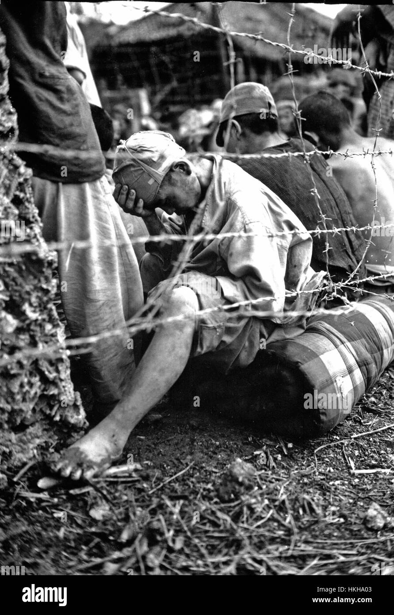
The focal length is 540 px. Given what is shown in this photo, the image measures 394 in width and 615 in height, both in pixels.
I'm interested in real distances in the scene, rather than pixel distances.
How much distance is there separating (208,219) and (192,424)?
2.65 ft

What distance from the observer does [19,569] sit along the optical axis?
58.2 inches

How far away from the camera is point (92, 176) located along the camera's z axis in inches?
75.9

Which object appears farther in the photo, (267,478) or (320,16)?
(320,16)

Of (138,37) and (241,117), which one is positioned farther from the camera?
(138,37)

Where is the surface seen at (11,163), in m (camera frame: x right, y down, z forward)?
(-0.55, -0.43, 1.62)

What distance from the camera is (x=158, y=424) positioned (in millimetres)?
2152

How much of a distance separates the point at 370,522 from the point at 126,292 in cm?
119

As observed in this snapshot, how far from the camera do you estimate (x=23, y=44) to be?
1673mm

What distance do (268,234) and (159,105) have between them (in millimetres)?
4444

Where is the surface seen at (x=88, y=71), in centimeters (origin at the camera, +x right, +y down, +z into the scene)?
(-56, -122, 282)

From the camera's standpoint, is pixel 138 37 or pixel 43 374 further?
pixel 138 37

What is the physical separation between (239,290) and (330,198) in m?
1.04

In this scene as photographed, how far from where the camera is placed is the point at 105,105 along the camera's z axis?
555 cm

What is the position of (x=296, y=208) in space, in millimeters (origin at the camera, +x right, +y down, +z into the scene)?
(489, -483, 2660)

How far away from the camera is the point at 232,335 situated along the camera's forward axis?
2041 mm

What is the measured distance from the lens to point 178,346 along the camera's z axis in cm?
190

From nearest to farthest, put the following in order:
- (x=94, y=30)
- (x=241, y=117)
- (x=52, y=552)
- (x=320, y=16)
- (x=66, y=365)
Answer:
1. (x=52, y=552)
2. (x=66, y=365)
3. (x=241, y=117)
4. (x=94, y=30)
5. (x=320, y=16)

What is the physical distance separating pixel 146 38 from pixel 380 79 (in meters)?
2.64

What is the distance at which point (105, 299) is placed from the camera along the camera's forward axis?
200 cm

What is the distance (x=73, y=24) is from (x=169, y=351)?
6.55 feet

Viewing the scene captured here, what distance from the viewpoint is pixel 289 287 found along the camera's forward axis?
7.39ft

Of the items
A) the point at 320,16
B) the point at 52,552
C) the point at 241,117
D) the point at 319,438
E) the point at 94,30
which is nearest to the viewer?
the point at 52,552
